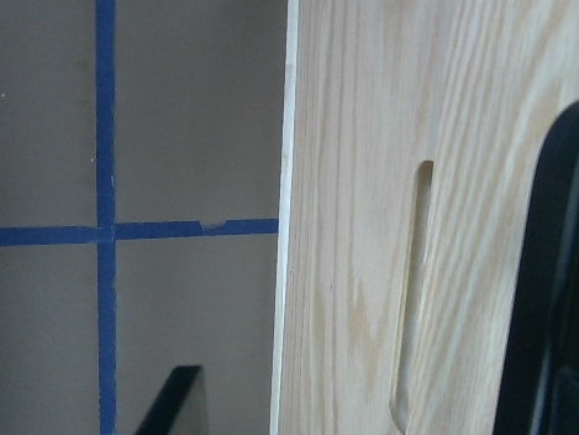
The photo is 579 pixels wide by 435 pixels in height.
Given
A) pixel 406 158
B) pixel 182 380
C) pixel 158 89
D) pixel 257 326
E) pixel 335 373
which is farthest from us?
pixel 257 326

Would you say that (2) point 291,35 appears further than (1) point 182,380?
Yes

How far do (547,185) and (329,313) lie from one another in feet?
0.608

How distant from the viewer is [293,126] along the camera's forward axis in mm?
341

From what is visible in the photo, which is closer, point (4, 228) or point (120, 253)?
point (4, 228)

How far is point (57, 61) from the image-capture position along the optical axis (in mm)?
301

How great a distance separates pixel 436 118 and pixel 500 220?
0.051 meters

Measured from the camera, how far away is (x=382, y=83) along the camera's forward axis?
0.250 metres

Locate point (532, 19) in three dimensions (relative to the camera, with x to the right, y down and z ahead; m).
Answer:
(0.073, -0.060, 0.171)

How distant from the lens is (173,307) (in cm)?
35.1

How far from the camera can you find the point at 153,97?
32.2 cm

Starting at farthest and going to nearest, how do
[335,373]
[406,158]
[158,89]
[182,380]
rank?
1. [158,89]
2. [335,373]
3. [406,158]
4. [182,380]

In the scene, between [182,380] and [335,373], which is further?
[335,373]

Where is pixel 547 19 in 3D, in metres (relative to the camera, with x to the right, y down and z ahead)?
(0.076, -0.058, 0.167)

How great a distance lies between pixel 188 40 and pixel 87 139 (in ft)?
0.248

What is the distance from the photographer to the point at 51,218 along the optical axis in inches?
12.41

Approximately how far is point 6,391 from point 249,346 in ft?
0.456

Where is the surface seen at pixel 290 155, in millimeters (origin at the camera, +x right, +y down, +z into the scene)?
(1, -37, 347)

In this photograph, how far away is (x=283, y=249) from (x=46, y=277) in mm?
134

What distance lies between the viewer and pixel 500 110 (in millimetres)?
184

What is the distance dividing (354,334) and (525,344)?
145 mm

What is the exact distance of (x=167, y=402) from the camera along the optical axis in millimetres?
126

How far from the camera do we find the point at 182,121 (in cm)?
33.0
